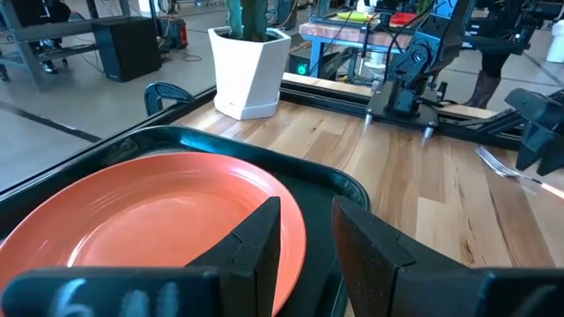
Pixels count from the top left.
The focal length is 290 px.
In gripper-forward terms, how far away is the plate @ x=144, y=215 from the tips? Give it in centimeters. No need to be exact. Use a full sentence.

The axial distance from the jaws to the plate @ x=144, y=215 is 17 centimeters.

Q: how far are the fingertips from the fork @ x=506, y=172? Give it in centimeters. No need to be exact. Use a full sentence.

The fork @ x=506, y=172 sits 44 centimeters from the gripper's fingertips.

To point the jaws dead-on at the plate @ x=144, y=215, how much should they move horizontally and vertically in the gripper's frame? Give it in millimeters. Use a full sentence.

The in-plane displacement from the gripper axis to the plate @ x=144, y=215 amounts to 160 millimeters to the left and 102 millimeters down.

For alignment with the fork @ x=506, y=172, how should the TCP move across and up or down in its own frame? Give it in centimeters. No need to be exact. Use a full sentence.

The in-plane displacement from the gripper axis to the fork @ x=506, y=172 amounts to 32 centimeters to the right and 10 centimeters down.

